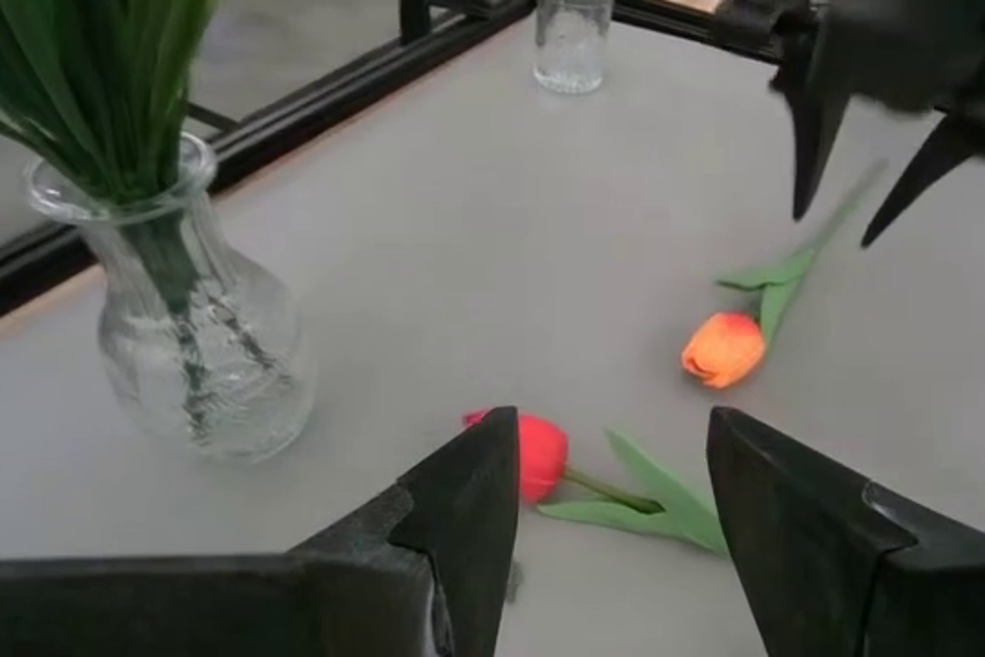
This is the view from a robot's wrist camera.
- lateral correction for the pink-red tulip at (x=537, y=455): Left
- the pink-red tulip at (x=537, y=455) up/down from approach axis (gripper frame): 7.7 centimeters down
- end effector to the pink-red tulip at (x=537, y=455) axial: 11.9 centimeters
